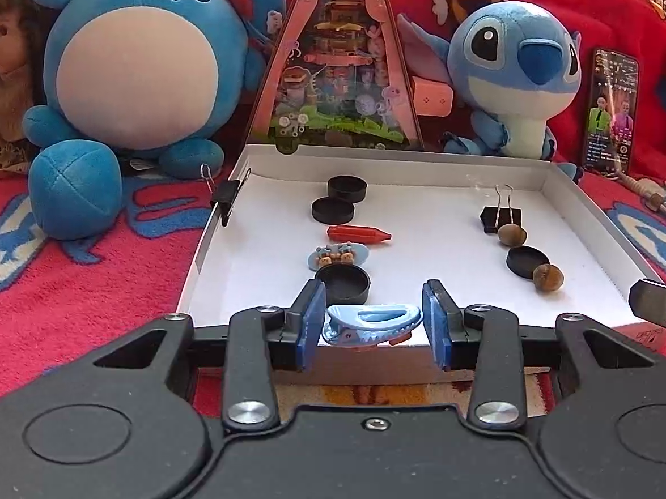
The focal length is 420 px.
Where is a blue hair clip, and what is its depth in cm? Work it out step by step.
Location: (370, 322)
Endpoints: (371, 305), (372, 346)
Apparent size = √((372 − 371)² + (346 − 305)²) = 41 px
Actual size ≈ 1.4 cm
Distance from the camera = focal length × actual size / apparent size = 420 × 1.4 / 41 = 14.3 cm
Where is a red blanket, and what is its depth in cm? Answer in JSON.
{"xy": [67, 284], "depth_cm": 21.9}
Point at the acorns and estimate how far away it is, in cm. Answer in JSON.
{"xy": [547, 277], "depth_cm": 27.1}
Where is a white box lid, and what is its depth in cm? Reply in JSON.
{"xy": [594, 222], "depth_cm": 32.6}
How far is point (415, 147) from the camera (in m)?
0.402
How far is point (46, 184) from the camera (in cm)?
22.9
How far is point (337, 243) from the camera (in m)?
0.301
